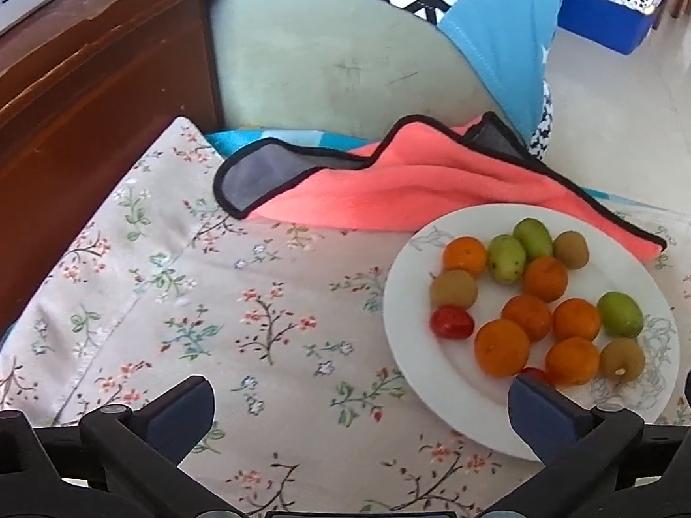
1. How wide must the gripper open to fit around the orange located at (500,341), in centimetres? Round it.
3
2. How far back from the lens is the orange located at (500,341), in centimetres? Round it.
26
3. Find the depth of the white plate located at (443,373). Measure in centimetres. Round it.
27
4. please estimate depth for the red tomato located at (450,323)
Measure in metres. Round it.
0.29
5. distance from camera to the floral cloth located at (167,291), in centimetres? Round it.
32
